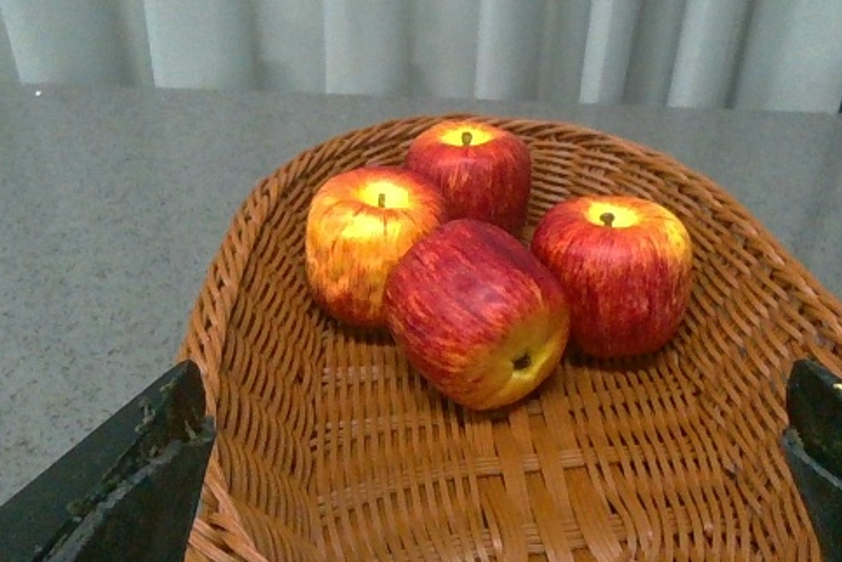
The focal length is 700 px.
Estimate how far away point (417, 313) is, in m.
0.266
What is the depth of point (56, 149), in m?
0.535
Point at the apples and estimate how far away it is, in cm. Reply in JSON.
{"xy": [475, 311], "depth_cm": 25.4}
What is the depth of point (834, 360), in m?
0.246
